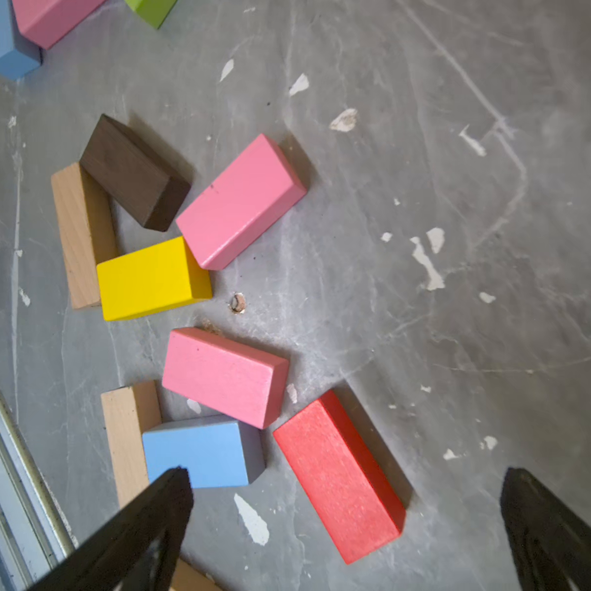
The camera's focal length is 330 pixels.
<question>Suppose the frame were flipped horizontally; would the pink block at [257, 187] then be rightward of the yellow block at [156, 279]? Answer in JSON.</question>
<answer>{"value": "no"}</answer>
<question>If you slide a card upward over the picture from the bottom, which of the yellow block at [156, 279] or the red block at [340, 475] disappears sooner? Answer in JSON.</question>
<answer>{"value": "the red block"}</answer>
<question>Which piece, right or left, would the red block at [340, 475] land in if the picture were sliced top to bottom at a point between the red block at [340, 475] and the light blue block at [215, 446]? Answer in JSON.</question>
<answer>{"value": "right"}</answer>
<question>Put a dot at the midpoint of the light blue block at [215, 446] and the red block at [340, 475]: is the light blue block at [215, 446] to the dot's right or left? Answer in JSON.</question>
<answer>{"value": "left"}</answer>
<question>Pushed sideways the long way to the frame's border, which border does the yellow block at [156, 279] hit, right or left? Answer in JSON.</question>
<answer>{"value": "right"}</answer>
